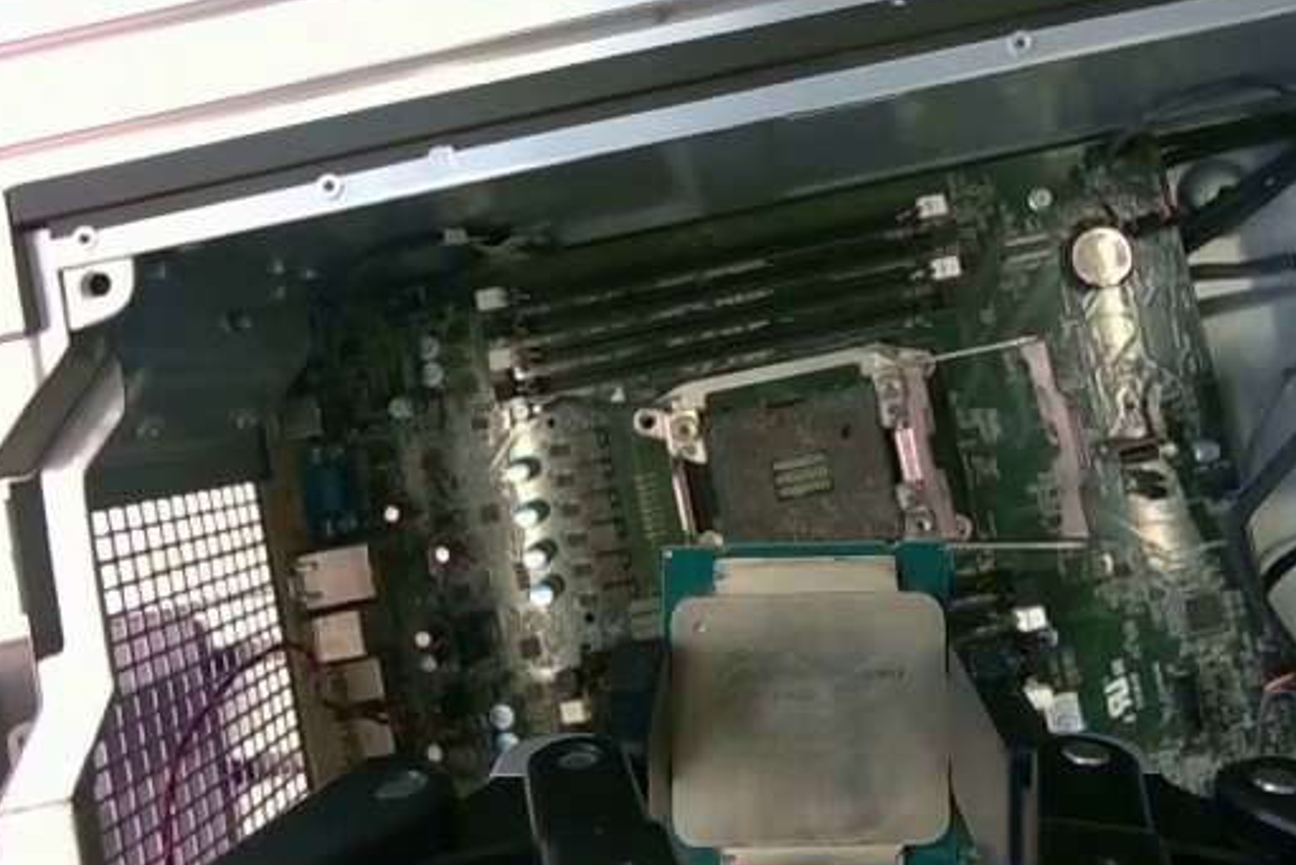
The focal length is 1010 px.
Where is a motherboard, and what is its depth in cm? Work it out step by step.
Location: (959, 361)
Edges: (295, 586), (1229, 456)
Size in pixels = √((1229 − 295)² + (586 − 456)²) = 943 px
Physical size ≈ 30.3 cm
Distance from the camera = focal length × physical size ÷ size in pixels = 1010 × 30.3 ÷ 943 = 32.5 cm
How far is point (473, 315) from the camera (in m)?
0.34
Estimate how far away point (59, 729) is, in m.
0.20
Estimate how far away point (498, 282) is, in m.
0.34
